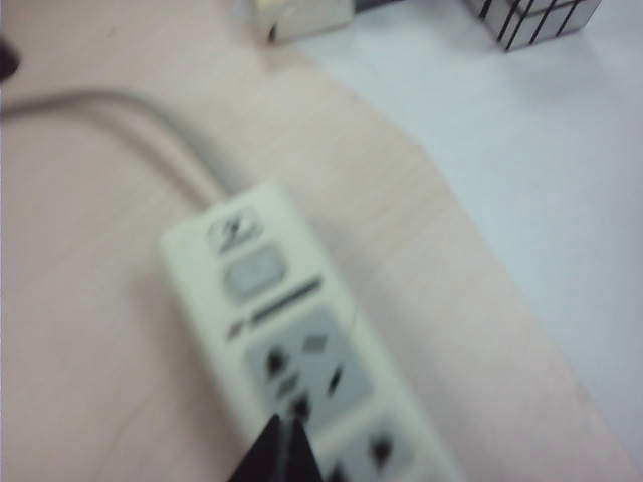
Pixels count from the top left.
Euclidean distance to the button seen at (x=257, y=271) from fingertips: 0.082 meters
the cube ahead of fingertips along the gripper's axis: 0.221 meters
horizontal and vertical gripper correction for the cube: 0.113 meters to the right, 0.061 meters up
